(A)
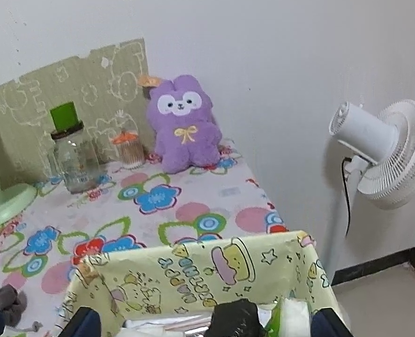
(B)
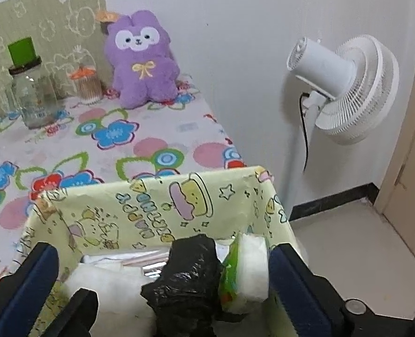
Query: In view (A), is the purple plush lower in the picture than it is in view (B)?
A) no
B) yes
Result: B) yes
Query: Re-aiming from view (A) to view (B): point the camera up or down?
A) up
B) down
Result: B) down
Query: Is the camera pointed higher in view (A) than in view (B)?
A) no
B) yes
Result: B) yes
